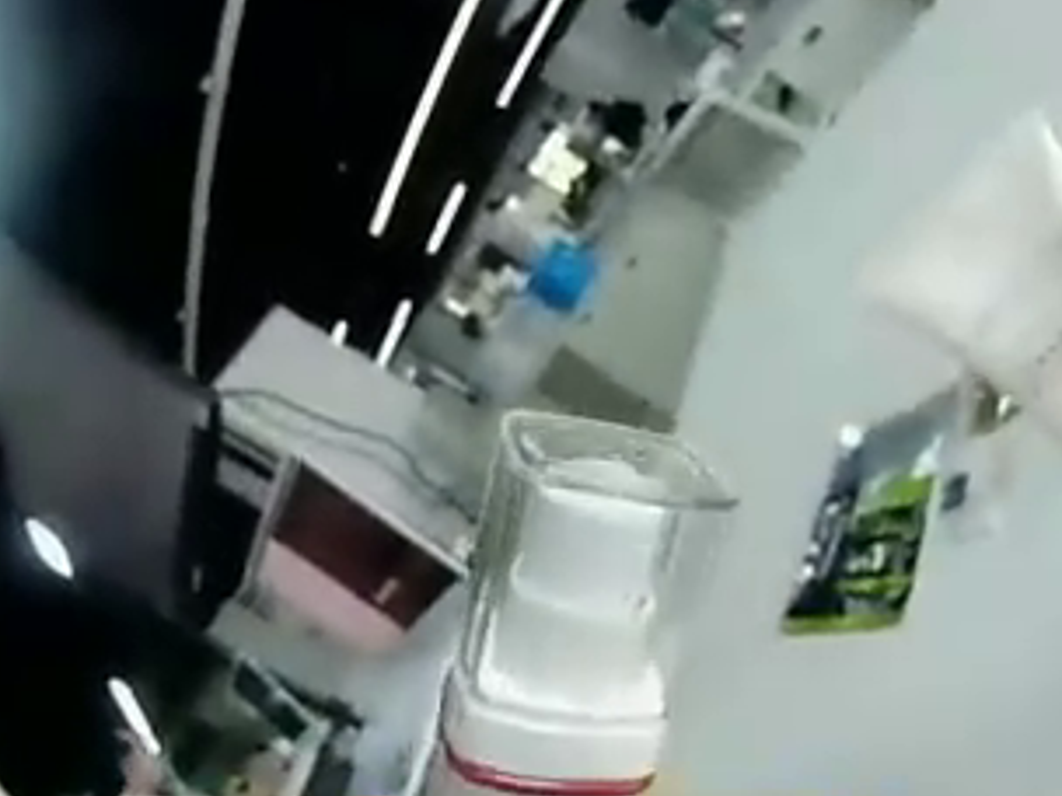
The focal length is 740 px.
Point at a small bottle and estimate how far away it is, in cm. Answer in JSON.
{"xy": [599, 532], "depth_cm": 8.3}
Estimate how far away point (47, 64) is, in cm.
198.7
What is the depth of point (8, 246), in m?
0.555
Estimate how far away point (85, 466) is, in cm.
78.0
